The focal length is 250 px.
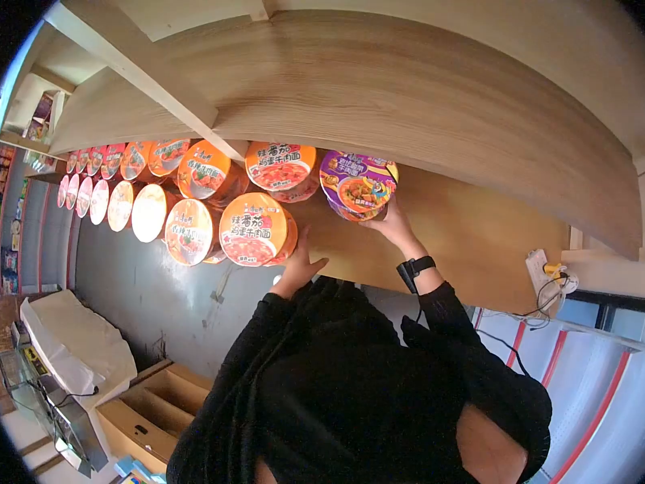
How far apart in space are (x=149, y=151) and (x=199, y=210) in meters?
0.250

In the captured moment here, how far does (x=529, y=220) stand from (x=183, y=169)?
2.739 feet

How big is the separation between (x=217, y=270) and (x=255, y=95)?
1.216m

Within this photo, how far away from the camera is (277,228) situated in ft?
1.396

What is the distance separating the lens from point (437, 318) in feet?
1.252

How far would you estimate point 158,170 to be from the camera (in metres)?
0.465

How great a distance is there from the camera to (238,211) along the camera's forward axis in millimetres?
440

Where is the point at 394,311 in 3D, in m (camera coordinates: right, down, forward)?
(0.147, 0.141, 0.475)

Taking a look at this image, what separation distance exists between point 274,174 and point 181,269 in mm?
1304

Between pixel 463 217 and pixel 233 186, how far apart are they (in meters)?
0.549

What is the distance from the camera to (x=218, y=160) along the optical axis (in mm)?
444

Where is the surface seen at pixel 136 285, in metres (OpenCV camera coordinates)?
(-1.389, 0.304, 1.433)

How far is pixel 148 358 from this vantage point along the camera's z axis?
1.333 meters

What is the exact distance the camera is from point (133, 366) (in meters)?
1.092

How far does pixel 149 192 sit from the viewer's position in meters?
0.462

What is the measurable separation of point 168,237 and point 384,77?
0.492 meters

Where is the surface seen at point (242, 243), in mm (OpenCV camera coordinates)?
(-145, 2, 434)

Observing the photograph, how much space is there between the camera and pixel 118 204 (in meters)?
0.477
